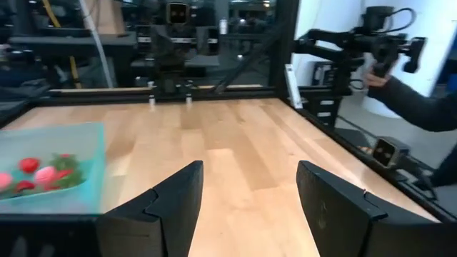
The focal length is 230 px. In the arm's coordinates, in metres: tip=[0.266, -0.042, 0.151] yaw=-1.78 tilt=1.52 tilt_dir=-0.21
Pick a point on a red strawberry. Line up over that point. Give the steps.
Red strawberry: at (29, 163)
Going straight down, the gripper lands: below the image
Gap right in the image ~ -0.331 m
Gap up in the image ~ 0.226 m
Image right, in the arm's axes = (cos(yaw), sin(yaw)) = (cos(-1.78), sin(-1.78)) = (-0.208, -0.978)
Image up, in the arm's axes = (-sin(yaw), cos(yaw)) = (0.978, -0.208)
Move = gap right * image right + gap up * image up = -0.331 * (-0.208, -0.978) + 0.226 * (0.978, -0.208) = (0.290, 0.277) m
Target = tip + move = (0.266, -0.042) + (0.290, 0.277) = (0.556, 0.235) m
Length of the move = sqrt(0.290**2 + 0.277**2) = 0.401 m
Lined up before moving (within 0.02 m)? 0.401 >= 0.02, so no
